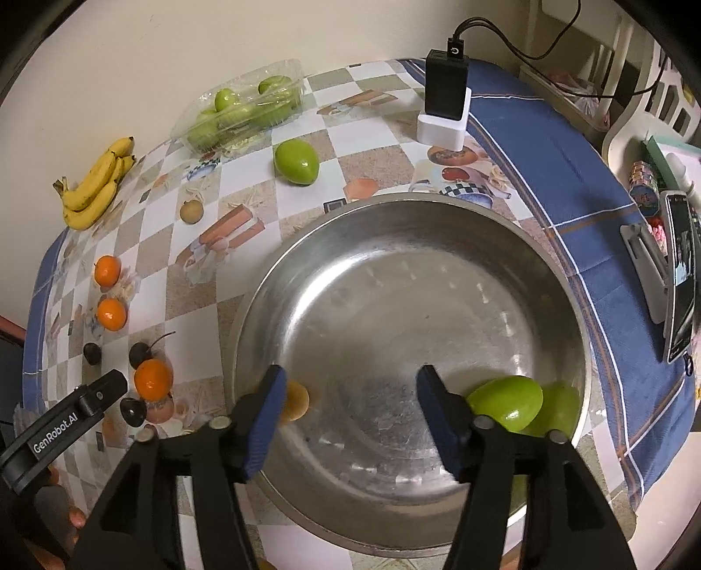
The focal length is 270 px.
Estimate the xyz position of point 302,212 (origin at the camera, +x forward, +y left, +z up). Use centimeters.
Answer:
(22.6, 4.1, 7.8)

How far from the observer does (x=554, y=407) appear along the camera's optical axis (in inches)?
5.15

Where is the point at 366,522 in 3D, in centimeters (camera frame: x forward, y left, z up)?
(12.8, -1.1, -14.0)

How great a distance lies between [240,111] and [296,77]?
82 mm

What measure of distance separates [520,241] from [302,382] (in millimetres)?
180

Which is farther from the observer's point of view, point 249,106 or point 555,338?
point 249,106

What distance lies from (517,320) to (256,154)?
313mm

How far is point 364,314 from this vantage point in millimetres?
186

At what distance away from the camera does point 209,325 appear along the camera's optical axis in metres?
0.205

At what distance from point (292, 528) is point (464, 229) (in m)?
0.251

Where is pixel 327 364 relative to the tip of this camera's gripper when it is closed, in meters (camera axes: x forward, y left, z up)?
(0.050, 0.016, -0.006)

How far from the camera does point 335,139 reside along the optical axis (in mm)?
256

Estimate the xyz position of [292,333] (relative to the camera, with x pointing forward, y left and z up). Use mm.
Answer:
(187, 40, -23)

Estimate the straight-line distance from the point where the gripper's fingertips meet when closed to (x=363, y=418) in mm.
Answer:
53

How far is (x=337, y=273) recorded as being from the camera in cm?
19.6

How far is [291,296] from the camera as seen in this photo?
0.615ft

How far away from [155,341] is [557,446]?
0.942 ft

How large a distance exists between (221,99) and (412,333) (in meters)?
0.416

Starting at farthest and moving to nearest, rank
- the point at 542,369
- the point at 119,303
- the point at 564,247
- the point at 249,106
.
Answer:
the point at 249,106 → the point at 119,303 → the point at 564,247 → the point at 542,369

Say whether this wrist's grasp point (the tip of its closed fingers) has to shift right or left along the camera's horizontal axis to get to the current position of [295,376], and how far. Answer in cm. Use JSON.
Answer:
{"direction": "left", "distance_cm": 3.8}

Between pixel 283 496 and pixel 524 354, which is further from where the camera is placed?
pixel 524 354

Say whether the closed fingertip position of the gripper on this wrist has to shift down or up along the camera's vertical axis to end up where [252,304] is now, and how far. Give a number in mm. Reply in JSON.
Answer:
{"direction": "up", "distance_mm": 35}

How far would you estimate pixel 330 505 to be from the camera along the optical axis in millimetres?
136

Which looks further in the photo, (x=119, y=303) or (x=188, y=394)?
(x=119, y=303)

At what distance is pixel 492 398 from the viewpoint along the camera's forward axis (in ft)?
0.422

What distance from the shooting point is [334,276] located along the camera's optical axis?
0.196 metres

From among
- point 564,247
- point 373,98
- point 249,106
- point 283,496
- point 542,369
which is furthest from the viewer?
point 373,98
